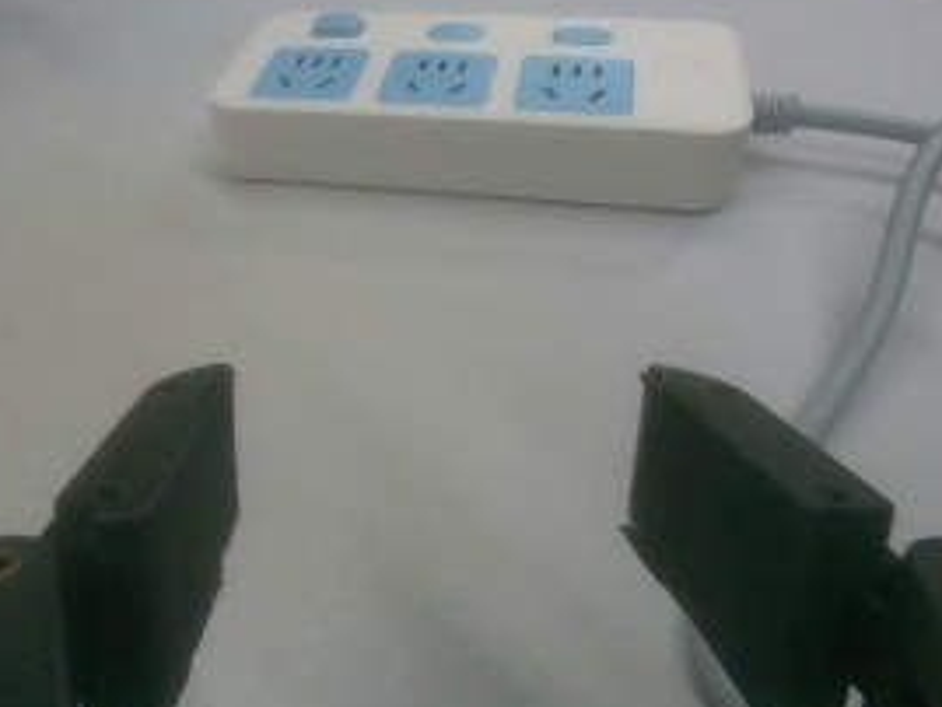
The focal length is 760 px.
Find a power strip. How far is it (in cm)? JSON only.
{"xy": [558, 110], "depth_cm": 22.3}
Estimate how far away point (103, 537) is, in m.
0.07
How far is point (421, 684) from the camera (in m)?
0.15
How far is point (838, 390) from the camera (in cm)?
17.5
